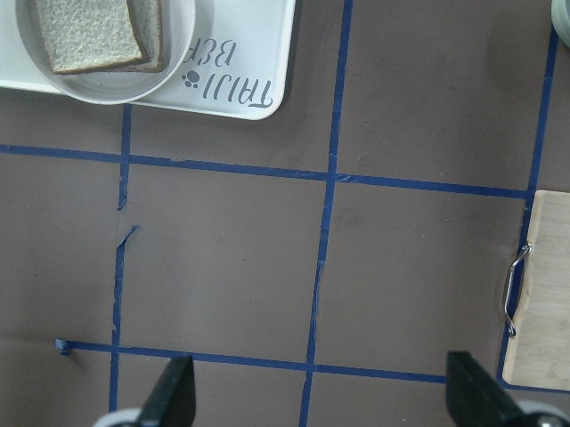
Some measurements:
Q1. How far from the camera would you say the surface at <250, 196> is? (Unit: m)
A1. About 0.490 m

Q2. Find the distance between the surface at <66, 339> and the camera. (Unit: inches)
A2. About 20.3 in

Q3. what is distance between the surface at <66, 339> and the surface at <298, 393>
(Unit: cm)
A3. About 29.8 cm

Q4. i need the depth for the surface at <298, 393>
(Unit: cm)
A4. About 52.1 cm

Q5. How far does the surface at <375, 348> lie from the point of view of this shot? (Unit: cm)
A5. About 51.2 cm

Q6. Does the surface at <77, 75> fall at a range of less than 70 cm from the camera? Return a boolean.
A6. True

